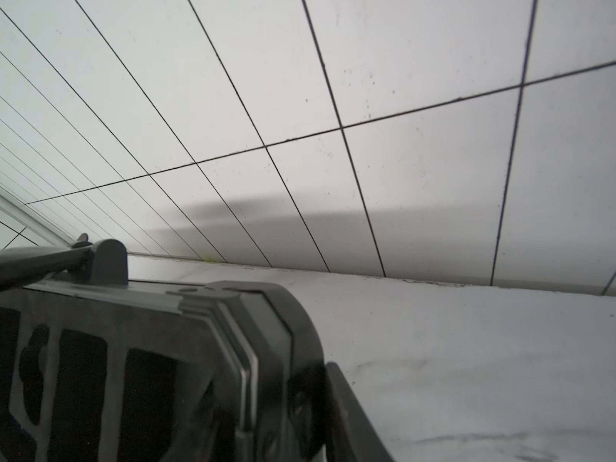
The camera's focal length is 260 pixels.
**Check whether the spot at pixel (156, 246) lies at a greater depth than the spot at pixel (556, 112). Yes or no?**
yes

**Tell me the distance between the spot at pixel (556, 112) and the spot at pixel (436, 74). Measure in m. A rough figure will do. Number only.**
0.05

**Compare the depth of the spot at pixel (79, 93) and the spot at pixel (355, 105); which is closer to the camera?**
spot at pixel (355, 105)

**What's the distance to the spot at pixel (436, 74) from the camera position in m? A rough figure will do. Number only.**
0.12

